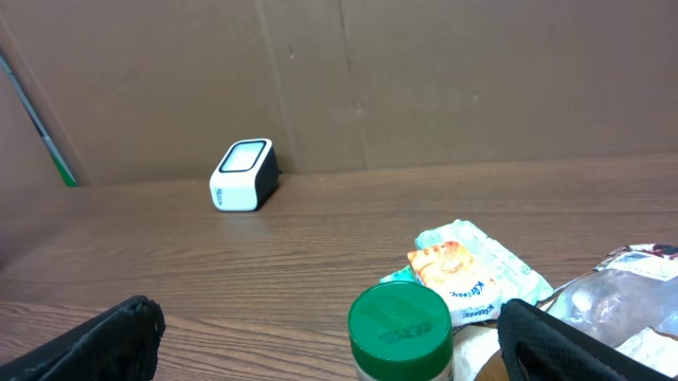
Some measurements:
Is the spot at pixel (243, 272) farther from the camera than the spot at pixel (85, 101), or is it the other way around? -> the spot at pixel (85, 101)
Which is nearer in depth, the spot at pixel (634, 266) or the spot at pixel (662, 103)? -> the spot at pixel (634, 266)
Tell me the distance between the camera and the spot at pixel (558, 272). In mm, please. -> 333 millimetres
For this image, determine the depth of the spot at pixel (606, 72). In mm, please. -> 482 millimetres
dist the spot at pixel (243, 272) to the spot at pixel (662, 103), in mm? -> 620 millimetres
So how far is the spot at pixel (606, 72) from the spot at pixel (121, 73), in mm? -> 887 millimetres
Straight-line distance, the spot at pixel (85, 101) to the spot at pixel (634, 266), in mm? -> 1024 millimetres
